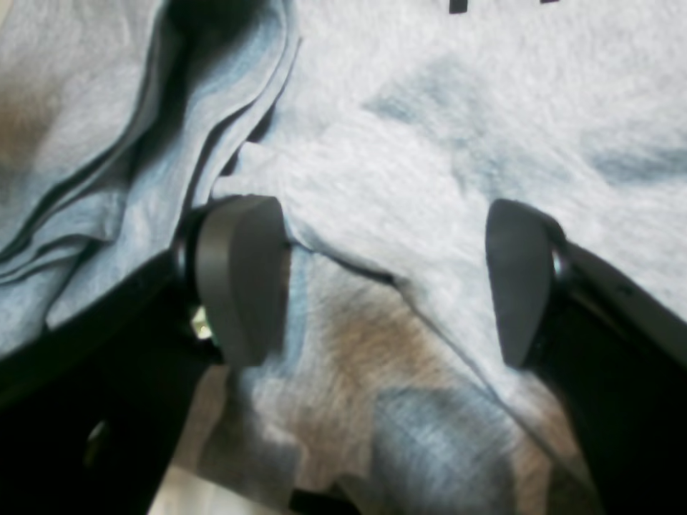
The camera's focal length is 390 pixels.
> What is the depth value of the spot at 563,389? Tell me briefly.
Close to 7.6 cm.
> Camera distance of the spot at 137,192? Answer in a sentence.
The depth is 13.9 cm.
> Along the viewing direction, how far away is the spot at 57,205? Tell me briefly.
Roughly 14.2 cm from the viewpoint.
